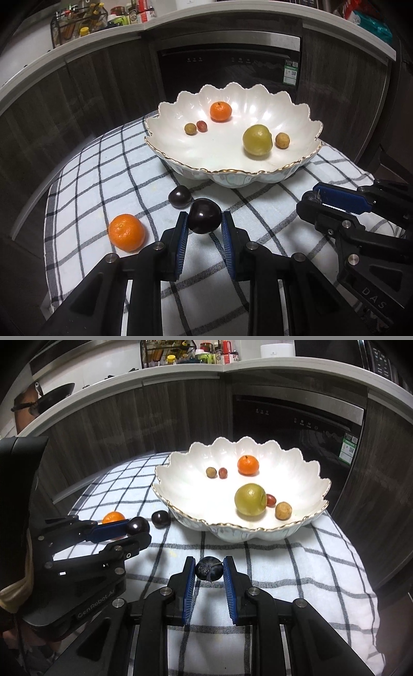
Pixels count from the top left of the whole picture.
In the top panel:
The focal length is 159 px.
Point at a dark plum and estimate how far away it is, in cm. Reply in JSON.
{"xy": [204, 216], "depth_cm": 11.2}
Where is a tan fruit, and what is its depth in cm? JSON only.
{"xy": [282, 140], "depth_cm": 23.2}
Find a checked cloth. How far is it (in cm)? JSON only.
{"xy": [108, 165], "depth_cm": 27.1}
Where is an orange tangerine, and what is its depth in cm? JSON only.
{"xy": [126, 232], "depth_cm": 14.8}
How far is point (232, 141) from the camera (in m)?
0.28
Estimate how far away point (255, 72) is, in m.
0.44
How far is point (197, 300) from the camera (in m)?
0.12
